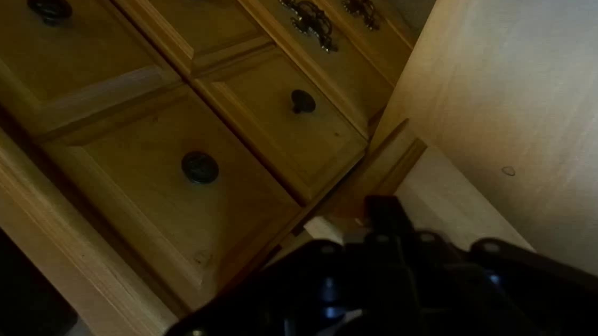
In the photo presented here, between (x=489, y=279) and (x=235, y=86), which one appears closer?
(x=489, y=279)

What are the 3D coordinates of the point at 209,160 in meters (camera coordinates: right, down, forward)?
(-0.074, -0.006, 0.331)

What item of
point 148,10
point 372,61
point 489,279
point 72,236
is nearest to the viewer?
point 489,279

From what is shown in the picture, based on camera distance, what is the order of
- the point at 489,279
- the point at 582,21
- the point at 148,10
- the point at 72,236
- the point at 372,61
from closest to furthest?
1. the point at 489,279
2. the point at 72,236
3. the point at 582,21
4. the point at 148,10
5. the point at 372,61

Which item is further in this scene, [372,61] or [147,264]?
[372,61]

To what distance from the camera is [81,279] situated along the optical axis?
0.917 feet

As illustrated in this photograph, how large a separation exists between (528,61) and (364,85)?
223 mm

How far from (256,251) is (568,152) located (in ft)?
1.045

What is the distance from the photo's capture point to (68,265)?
28.0cm

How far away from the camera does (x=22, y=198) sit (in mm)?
275

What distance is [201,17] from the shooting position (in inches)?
17.75

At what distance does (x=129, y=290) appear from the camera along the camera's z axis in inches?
10.52

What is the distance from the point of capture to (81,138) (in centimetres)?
31.3

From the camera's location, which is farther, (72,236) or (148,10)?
(148,10)

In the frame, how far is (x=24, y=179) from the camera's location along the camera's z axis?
273 mm

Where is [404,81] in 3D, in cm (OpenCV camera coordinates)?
(12.3, -10.1, 45.1)

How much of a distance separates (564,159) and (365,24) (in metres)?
0.375

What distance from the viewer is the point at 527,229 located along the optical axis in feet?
1.432

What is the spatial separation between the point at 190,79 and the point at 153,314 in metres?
0.235

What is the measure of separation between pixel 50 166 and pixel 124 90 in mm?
92

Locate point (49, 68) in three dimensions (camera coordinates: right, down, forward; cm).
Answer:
(-20.3, -8.1, 32.9)

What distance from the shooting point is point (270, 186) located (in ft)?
1.237

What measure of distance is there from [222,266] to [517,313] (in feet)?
0.846
